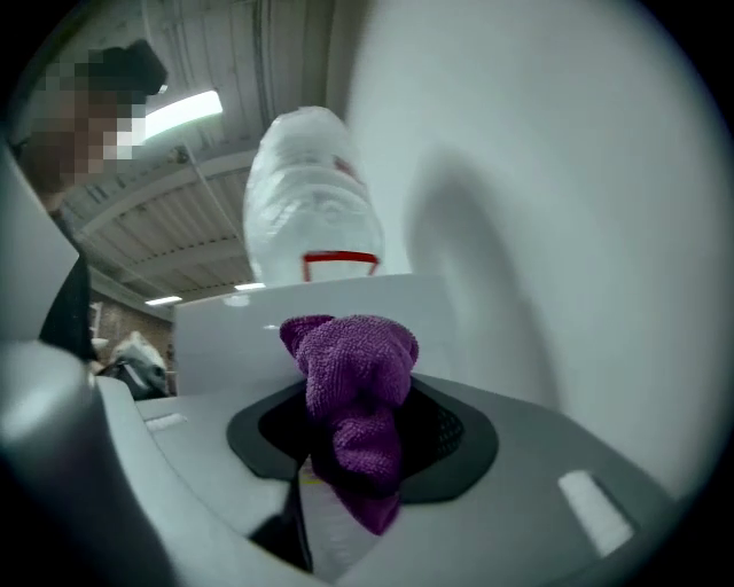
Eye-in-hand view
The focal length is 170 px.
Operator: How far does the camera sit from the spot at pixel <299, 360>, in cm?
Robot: about 8 centimetres
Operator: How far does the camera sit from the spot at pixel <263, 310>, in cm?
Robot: about 14 centimetres
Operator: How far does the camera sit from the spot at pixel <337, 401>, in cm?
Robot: about 6 centimetres
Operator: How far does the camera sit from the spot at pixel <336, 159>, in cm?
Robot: about 30 centimetres
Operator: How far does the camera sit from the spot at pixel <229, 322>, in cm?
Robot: about 13 centimetres
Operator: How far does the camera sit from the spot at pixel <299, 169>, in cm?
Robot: about 25 centimetres
